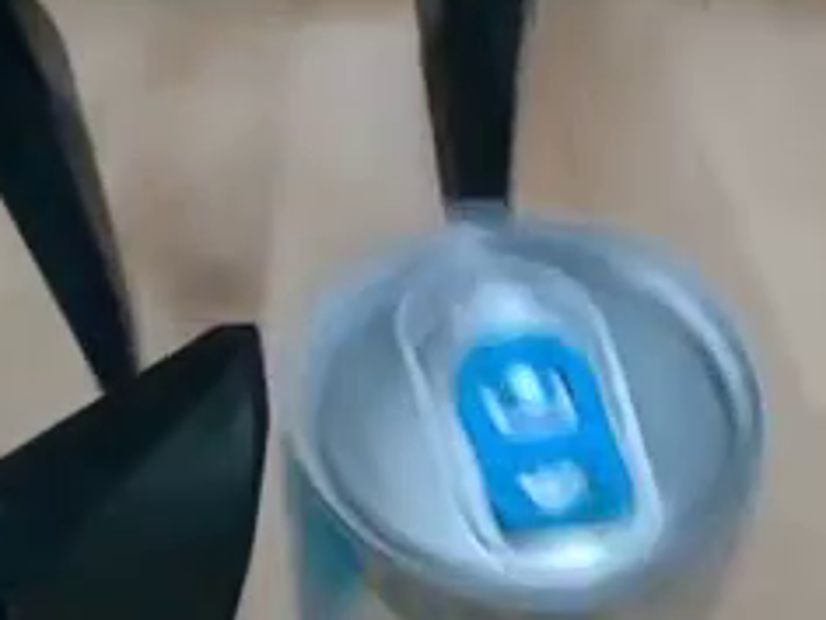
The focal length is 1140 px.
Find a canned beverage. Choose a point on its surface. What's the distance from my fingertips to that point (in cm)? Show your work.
Where the fingertips would meet: pixel (580, 379), depth: about 10.9 cm
Canned beverage: pixel (526, 432), depth: about 11.8 cm
Forward = object depth - fingertip depth = 11.8 - 10.9 = 0.9 cm
Right of the fingertips: about -0.5 cm
Down from the fingertips: about 0.7 cm
Distance = sqrt(forward^2 + right^2 + down^2) = sqrt(0.9^2 + (-0.5)^2 + 0.7^2) = 1.2 cm
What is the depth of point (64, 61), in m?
0.172
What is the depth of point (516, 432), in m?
0.118
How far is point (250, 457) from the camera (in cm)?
10.1
